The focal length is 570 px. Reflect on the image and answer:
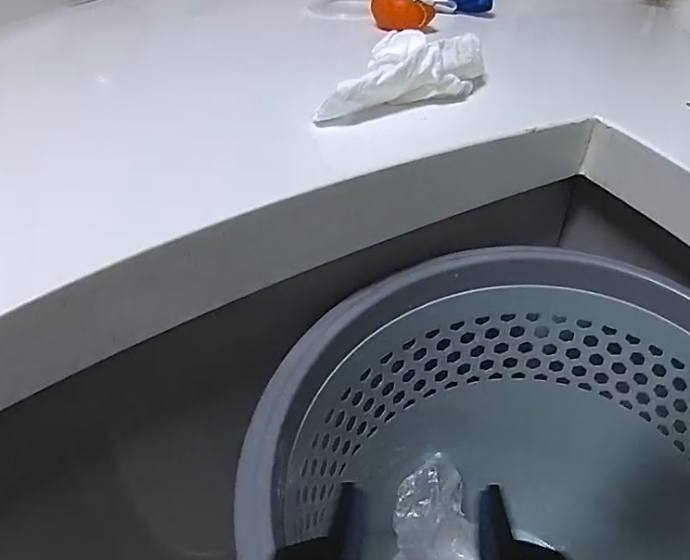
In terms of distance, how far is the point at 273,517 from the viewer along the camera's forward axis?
0.592 ft

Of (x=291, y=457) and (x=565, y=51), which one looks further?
(x=565, y=51)

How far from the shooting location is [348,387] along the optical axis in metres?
0.261

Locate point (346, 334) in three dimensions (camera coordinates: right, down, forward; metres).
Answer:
(0.001, 0.023, 0.247)

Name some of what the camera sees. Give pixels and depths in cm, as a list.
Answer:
- grey perforated bin (513,387): 32.7 cm
- white bench (141,183): 21.3 cm
- crumpled white cloth (410,75): 25.2 cm

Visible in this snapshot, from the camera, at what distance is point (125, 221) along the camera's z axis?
0.632 ft

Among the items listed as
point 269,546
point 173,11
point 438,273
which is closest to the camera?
point 269,546

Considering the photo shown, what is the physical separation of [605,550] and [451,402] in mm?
179

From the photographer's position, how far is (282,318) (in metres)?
0.245

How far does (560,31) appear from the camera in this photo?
0.418m

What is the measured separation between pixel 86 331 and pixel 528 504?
33.7 centimetres

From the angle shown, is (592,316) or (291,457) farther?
(592,316)

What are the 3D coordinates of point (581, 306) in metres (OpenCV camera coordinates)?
(0.126, 0.012, 0.287)

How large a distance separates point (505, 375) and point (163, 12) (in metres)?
0.424

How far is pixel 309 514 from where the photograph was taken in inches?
9.36

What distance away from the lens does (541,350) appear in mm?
311

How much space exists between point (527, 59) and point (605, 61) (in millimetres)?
70

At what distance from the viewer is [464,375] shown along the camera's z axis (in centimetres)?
31.9
